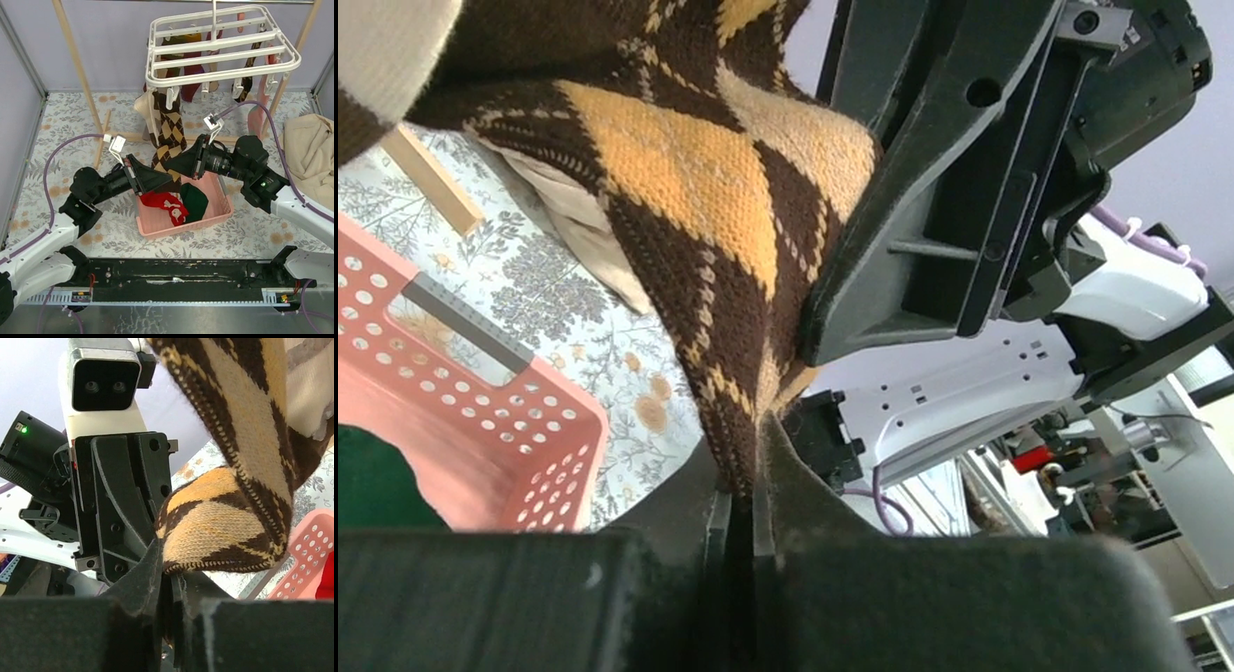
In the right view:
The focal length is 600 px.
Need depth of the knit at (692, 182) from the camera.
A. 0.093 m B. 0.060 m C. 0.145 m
A
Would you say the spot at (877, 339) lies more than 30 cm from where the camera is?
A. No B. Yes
A
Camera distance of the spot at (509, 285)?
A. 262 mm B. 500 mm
B
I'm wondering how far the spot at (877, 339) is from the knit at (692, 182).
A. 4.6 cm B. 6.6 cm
B
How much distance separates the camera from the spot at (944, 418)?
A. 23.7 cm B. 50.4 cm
B
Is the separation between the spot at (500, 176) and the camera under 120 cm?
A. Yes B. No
A
